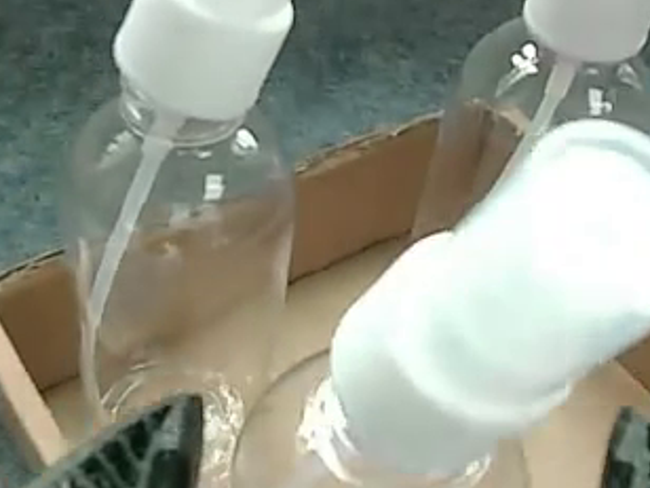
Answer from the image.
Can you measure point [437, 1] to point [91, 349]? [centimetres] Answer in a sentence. Measured point to point, point [437, 1] and point [91, 349] are 23.5 cm apart.
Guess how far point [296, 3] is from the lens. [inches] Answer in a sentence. Measured from the camera, point [296, 3] is 14.1 in away.
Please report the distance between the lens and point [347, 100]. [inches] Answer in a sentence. Relative to the camera, point [347, 100] sits at a depth of 12.7 in.
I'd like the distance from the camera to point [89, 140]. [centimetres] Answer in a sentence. The camera is separated from point [89, 140] by 15.9 cm.
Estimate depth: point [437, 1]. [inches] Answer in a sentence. From the viewpoint of this photo, point [437, 1] is 14.6 in away.
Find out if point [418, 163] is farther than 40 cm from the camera no
